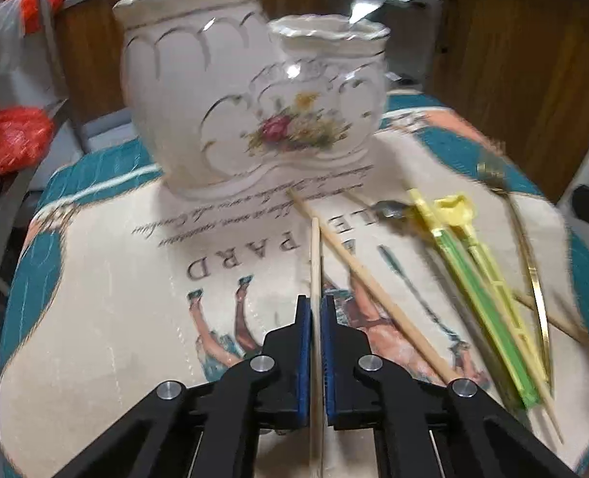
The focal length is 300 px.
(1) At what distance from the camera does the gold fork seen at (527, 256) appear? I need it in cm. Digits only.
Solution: 15
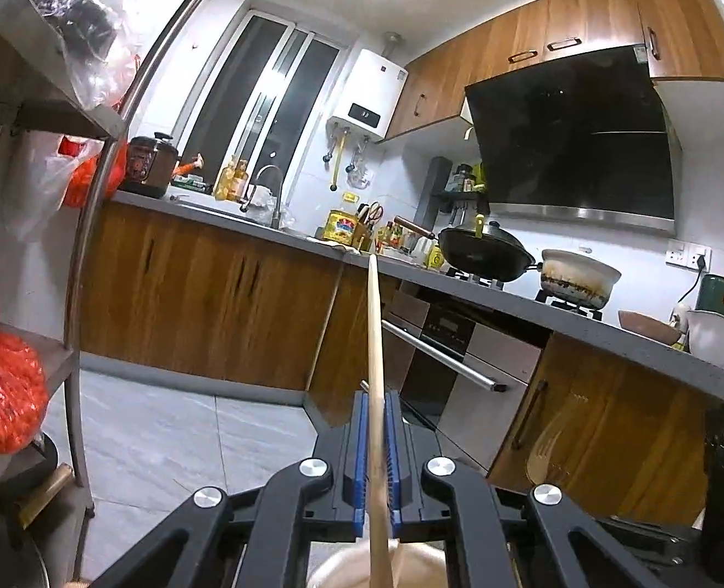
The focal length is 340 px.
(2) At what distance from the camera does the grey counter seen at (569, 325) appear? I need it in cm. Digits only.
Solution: 52
